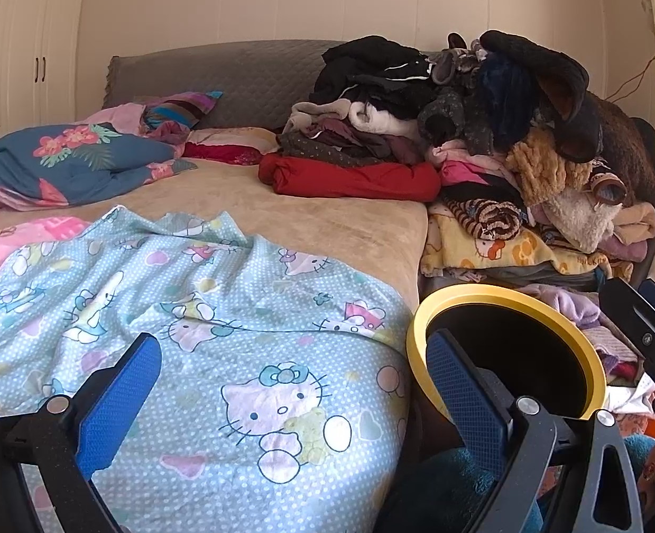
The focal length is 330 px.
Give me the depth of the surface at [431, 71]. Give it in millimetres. About 936 millimetres.
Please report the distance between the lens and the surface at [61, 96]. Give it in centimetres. About 183.8 centimetres.
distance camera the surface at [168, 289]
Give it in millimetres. About 389 millimetres.
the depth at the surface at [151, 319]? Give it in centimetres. About 33.7 centimetres.
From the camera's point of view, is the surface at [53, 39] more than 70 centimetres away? Yes.
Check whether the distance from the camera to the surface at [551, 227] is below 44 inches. Yes.
